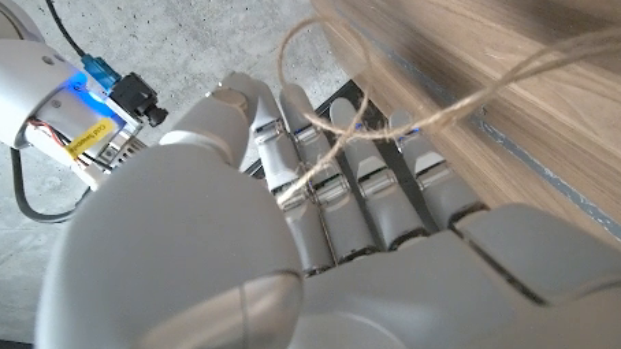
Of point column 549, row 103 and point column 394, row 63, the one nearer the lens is point column 549, row 103.
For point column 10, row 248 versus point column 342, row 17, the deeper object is point column 10, row 248.
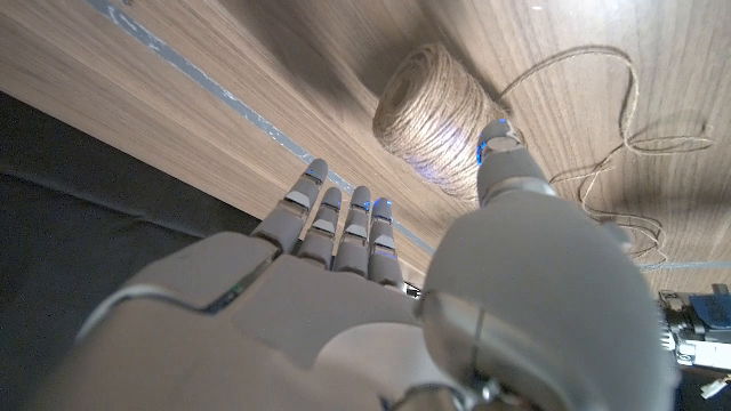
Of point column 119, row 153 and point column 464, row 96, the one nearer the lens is point column 464, row 96.
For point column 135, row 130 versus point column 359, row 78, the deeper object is point column 135, row 130.
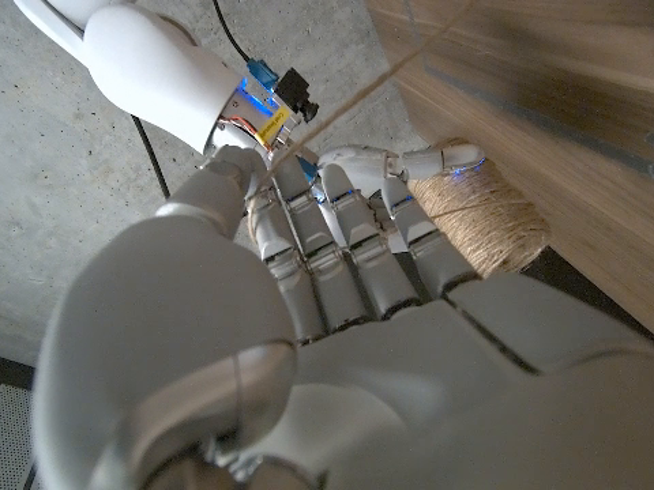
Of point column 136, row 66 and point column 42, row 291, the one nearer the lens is point column 136, row 66.
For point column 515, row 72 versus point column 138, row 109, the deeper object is point column 515, row 72.
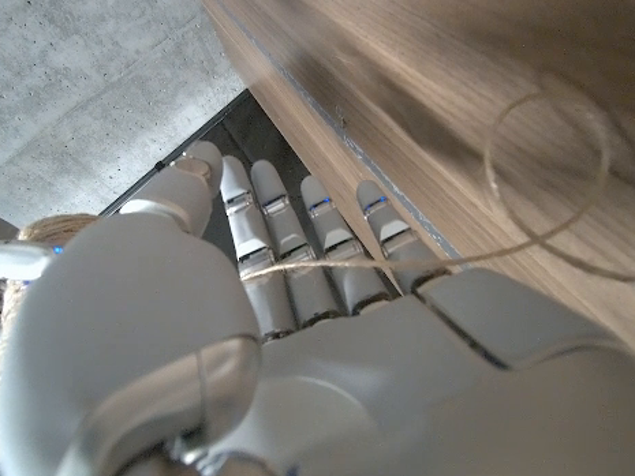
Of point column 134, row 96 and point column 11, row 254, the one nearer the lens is point column 11, row 254.
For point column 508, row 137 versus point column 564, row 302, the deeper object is point column 564, row 302.
